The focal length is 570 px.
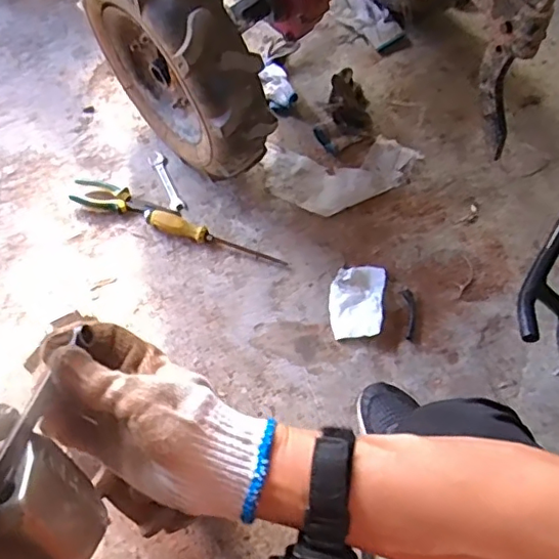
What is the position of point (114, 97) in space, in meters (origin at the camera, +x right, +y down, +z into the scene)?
(-0.371, -0.407, 1.286)

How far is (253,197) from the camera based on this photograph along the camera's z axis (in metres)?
1.177

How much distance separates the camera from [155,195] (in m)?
1.178

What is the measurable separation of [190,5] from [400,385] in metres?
0.697

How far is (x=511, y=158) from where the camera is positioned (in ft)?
4.186

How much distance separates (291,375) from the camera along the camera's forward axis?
1024 mm

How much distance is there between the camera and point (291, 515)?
0.364 meters

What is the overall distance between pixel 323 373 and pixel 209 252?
0.326 metres

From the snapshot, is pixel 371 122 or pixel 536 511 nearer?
pixel 536 511

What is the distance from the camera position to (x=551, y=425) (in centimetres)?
98.8

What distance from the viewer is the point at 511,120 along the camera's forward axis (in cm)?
136.4

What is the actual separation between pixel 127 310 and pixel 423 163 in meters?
0.688

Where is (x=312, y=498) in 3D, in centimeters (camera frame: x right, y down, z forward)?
(2.0, 13.4, 35.2)

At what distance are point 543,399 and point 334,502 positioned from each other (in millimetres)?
794

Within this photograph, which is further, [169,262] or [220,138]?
[169,262]

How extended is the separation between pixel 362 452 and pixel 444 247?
0.858 meters

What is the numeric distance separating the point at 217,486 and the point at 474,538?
0.517ft

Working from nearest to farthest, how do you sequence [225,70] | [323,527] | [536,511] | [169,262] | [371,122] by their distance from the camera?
[536,511], [323,527], [225,70], [169,262], [371,122]

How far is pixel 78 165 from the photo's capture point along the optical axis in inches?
46.60

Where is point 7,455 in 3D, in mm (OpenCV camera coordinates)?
(-157, 102, 332)

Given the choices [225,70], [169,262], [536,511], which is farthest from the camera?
[169,262]

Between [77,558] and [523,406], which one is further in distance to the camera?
[523,406]

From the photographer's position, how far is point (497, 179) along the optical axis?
1253mm
